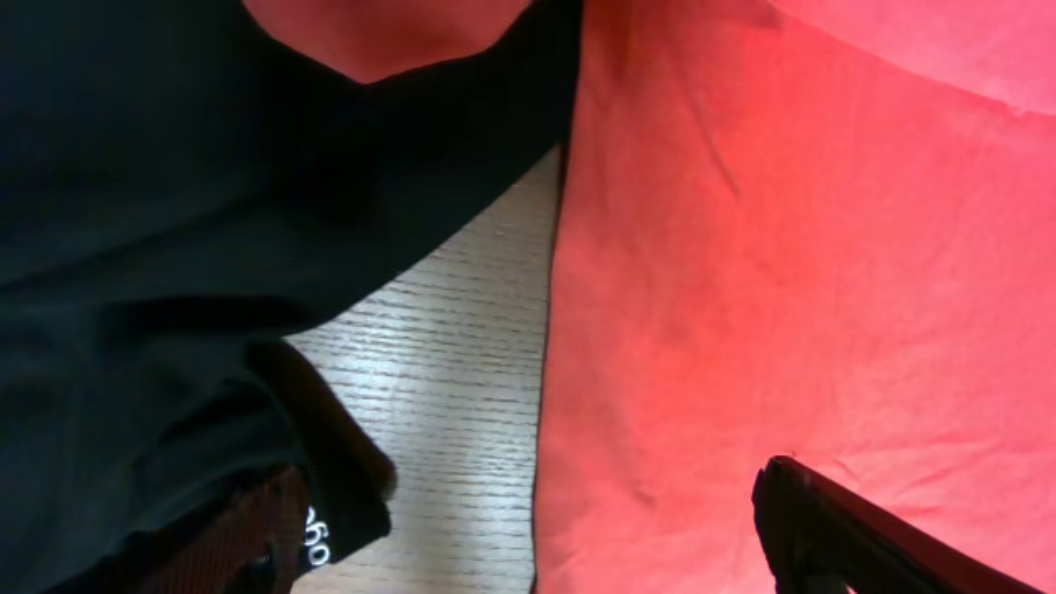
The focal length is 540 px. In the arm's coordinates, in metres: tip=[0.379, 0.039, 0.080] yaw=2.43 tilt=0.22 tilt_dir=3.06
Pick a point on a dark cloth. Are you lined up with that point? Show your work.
Dark cloth: pixel (233, 183)
Where the gripper would land: (480, 313)
Error right in the picture ~ -0.065 m
Error up in the picture ~ 0.046 m
Picture right, in the arm's axes = (cos(yaw), sin(yaw)) = (cos(2.43), sin(2.43)) = (-0.757, 0.653)
Picture up, in the arm's axes = (-sin(yaw), cos(yaw)) = (-0.653, -0.757)
Move = error right * picture right + error up * picture up = -0.065 * (-0.757, 0.653) + 0.046 * (-0.653, -0.757) = (0.019, -0.077) m
New position = tip + move = (0.379, 0.039) + (0.019, -0.077) = (0.398, -0.038) m
Length of the move = sqrt(0.019**2 + (-0.077)**2) = 0.079 m
Lined up (within 0.02 m)? 0.079 >= 0.02, so no
